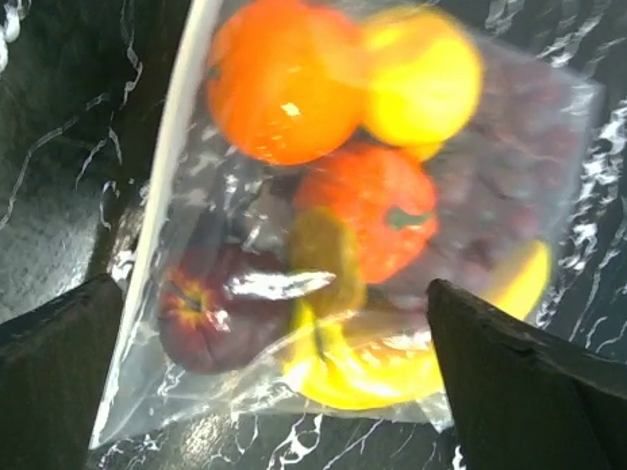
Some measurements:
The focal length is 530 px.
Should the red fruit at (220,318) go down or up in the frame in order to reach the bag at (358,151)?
up
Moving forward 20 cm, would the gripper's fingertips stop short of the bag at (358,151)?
no
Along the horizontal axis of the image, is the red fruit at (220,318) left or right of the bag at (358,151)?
left
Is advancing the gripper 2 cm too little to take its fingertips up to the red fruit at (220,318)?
yes
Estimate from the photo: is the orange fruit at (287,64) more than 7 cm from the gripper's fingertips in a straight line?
yes
